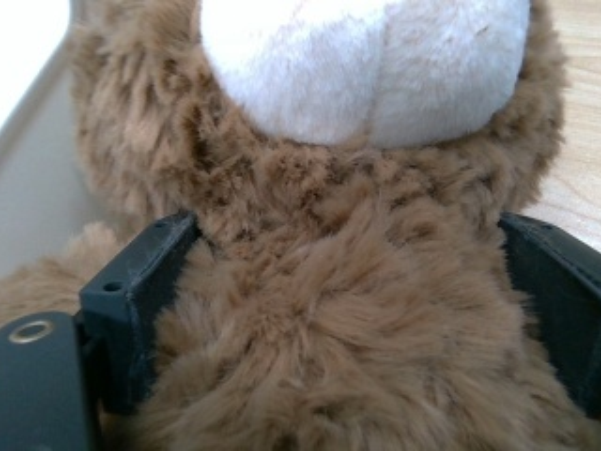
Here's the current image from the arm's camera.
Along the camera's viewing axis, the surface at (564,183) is 6.4 in out.
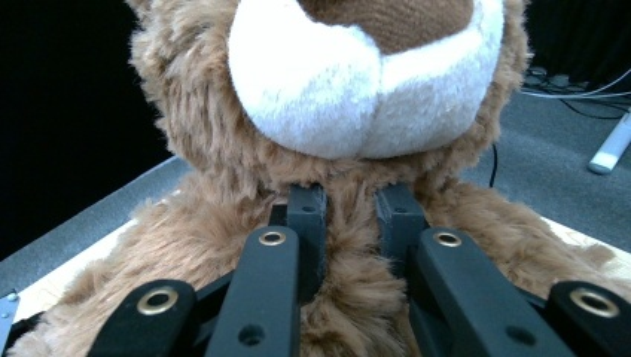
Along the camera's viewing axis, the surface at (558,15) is 60.7 in out.
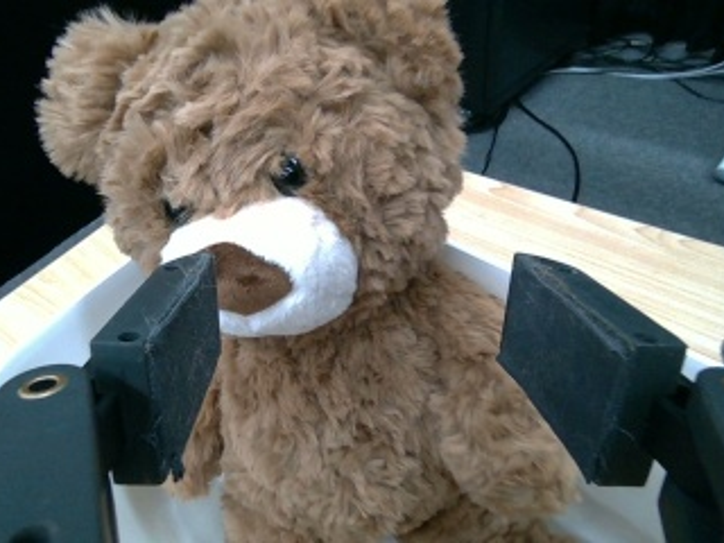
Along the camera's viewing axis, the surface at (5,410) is 2.3 in out.
